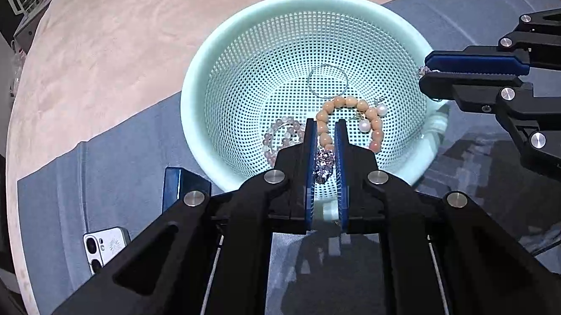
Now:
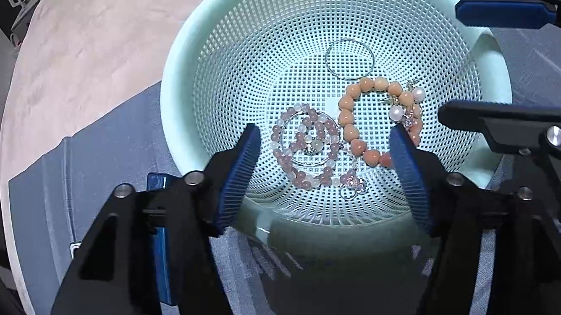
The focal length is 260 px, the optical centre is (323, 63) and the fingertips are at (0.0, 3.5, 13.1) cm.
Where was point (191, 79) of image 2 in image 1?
[203, 96]
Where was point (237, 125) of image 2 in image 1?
[236, 132]
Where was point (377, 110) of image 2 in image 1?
[348, 122]
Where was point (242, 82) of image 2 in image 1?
[240, 98]
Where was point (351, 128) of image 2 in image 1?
[326, 136]
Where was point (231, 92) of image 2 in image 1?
[232, 107]
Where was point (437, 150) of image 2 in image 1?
[392, 155]
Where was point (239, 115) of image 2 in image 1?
[237, 124]
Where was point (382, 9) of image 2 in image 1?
[356, 41]
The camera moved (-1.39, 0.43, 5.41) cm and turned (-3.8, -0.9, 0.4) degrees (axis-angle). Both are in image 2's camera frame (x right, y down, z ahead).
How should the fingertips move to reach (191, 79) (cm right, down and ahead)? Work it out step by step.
Same point in image 1: (203, 96)
Lens distortion: significant, but it mostly cancels in the depth
With the camera's turn undone = (203, 96) rotated by (3.8, 0.9, -0.4) degrees = (209, 79)
Shift in x = 209 − 191 = 18 px
Pixels from centre = 209 − 323 = -114 px
Depth = (focal length × move right − pixels from centre × move ahead) / shift = (260 × (-1.39) − (-114) × 5.41) / 18 = (-361.4 − (-616.74)) / 18 = 255.34 / 18 = 14.2 cm
Right of the camera ≈ -8.0 cm
Down from the camera ≈ 1.0 cm
From the fingertips = (right, down, depth) − fingertips = (-8.0, 1.0, 14.2) − (0.0, 3.5, 13.1) = (-8.0, -2.5, 1.1) cm
Would the fingertips close on that exact spot? no
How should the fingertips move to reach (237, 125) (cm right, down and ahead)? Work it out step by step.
Same point in image 1: (236, 132)
Lens distortion: too large to triangulate
Estimated depth ≈ 18.1 cm
Right of the camera ≈ -6.4 cm
Down from the camera ≈ 4.6 cm
From the fingertips = (right, down, depth) − fingertips = (-6.4, 4.6, 18.1) − (0.0, 3.5, 13.1) = (-6.4, 1.1, 5.0) cm
Would the fingertips close on that exact spot? no
